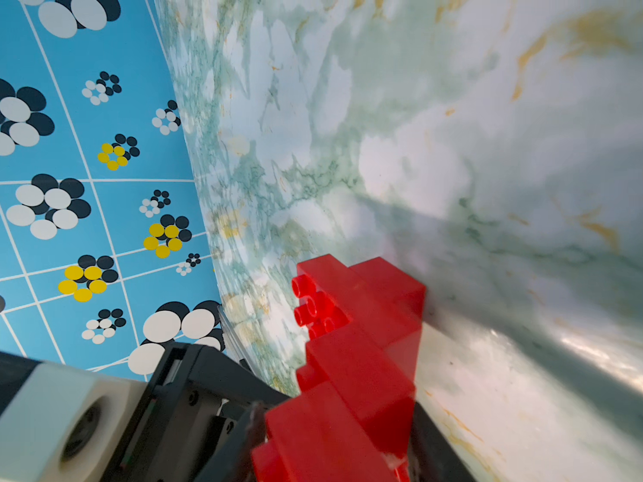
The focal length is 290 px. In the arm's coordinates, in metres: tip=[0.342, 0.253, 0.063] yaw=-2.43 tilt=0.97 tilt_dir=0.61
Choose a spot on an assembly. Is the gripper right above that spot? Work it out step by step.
Assembly: pixel (354, 368)
Going straight down, the gripper lands at: (434, 352)
Offset right in the picture ≈ 0.009 m, ignoring height (the point only appears left of the landing spot because of the viewpoint)
Offset up in the picture ≈ 0.024 m, ignoring height (the point only appears below the landing spot because of the viewpoint)
Picture right, in the arm's axes = (cos(yaw), sin(yaw)) = (cos(-2.43), sin(-2.43)) = (-0.757, -0.653)
Picture up, in the arm's axes = (-sin(yaw), cos(yaw)) = (0.653, -0.757)
Move = offset right · picture right + offset up · picture up = 0.009 · (-0.757, -0.653) + 0.024 · (0.653, -0.757) = (0.009, -0.024) m
Target = tip + move = (0.342, 0.253) + (0.009, -0.024) = (0.351, 0.229) m
Distance to move = √(0.009² + (-0.024)²) = 0.026 m
Lined up (within 0.02 m)? 0.026 ≥ 0.02, so no
